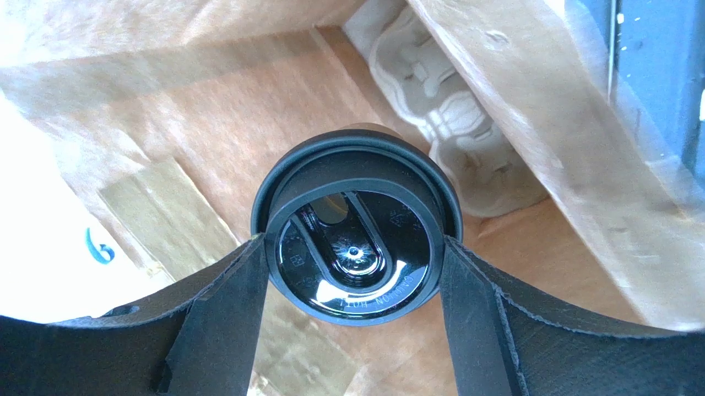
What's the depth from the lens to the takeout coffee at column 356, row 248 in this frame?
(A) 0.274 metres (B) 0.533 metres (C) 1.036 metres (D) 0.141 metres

(D)

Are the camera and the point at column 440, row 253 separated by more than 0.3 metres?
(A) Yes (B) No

(B)

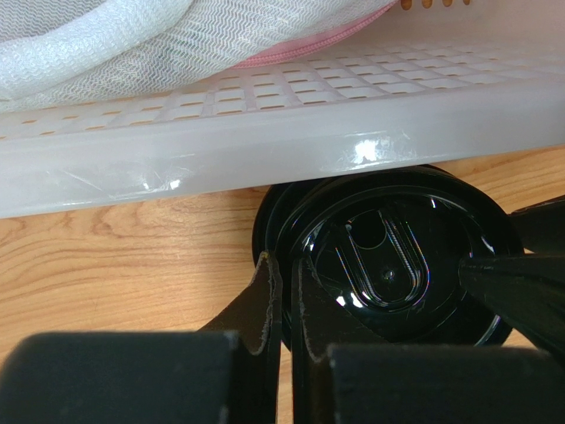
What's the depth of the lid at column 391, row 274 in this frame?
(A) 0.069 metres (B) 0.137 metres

(B)

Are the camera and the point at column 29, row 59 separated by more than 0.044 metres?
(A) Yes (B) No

(A)

